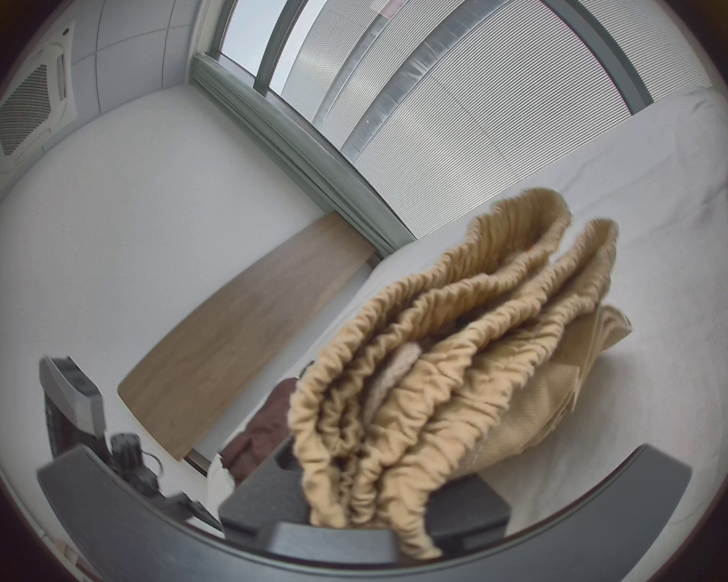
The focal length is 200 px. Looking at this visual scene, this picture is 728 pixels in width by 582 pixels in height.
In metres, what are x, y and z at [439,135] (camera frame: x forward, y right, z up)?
(0.792, 0.363, 0.740)

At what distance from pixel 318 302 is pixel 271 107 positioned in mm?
1263

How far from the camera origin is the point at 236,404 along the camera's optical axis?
690 millimetres

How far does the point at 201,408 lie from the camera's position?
598 mm

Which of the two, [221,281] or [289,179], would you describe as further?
[289,179]

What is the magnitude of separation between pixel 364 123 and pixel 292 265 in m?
0.88

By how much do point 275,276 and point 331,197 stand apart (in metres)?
0.60

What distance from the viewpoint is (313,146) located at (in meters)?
1.01

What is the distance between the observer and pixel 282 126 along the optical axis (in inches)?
38.51

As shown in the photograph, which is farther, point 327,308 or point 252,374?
point 327,308

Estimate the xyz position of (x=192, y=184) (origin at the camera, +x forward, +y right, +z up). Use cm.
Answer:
(87.0, -99.7, 61.3)

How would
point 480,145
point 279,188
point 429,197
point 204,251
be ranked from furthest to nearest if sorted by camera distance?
point 279,188, point 429,197, point 204,251, point 480,145

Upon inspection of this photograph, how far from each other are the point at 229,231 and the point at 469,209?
4.158 feet

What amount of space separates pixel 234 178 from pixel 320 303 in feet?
3.12

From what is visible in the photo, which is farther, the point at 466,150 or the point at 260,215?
the point at 260,215

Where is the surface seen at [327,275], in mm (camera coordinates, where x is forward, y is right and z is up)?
(1103, -202, 87)

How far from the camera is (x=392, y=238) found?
1200mm

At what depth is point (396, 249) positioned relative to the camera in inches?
48.97

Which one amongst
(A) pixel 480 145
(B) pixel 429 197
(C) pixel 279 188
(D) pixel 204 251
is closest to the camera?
(A) pixel 480 145

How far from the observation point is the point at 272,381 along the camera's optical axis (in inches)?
31.50

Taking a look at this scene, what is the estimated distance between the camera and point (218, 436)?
60.5 cm

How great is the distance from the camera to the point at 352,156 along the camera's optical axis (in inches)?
43.66

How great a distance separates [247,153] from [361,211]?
0.92 metres
